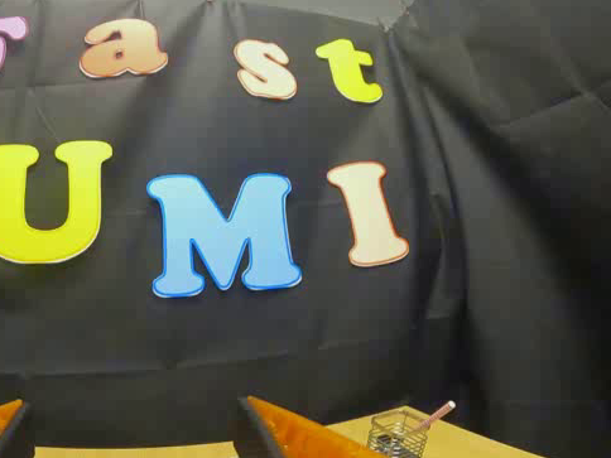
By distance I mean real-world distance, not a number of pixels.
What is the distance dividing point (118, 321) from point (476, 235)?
3.144 feet

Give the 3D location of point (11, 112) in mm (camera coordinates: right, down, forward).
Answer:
(-654, -333, 753)

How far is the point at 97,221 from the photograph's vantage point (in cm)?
78.3

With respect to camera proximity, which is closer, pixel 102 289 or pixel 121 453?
pixel 121 453

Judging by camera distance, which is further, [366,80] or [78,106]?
[366,80]

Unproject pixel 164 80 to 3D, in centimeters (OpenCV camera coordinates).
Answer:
(-32.9, -44.3, 95.5)

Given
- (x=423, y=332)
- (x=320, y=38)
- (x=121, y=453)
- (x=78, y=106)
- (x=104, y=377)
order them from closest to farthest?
(x=121, y=453) → (x=104, y=377) → (x=78, y=106) → (x=423, y=332) → (x=320, y=38)

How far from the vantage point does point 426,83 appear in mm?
1324

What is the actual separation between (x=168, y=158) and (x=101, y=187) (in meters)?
0.18

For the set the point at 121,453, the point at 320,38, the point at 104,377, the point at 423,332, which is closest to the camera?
the point at 121,453

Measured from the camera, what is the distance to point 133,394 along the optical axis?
71.9 centimetres

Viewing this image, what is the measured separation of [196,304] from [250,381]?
23.0 cm

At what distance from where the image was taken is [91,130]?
32.77 inches

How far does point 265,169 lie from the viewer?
1004 millimetres

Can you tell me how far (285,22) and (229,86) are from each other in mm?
426

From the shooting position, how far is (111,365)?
0.72m

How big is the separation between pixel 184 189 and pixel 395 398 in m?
0.80

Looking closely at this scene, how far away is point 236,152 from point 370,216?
1.294 ft

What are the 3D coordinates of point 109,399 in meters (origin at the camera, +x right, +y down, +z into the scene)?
(-0.365, 0.398, 0.694)

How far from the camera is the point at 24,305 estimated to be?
2.190 feet

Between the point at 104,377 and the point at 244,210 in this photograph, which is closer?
the point at 104,377

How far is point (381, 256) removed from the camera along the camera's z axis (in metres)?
1.08

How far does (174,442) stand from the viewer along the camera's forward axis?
731mm
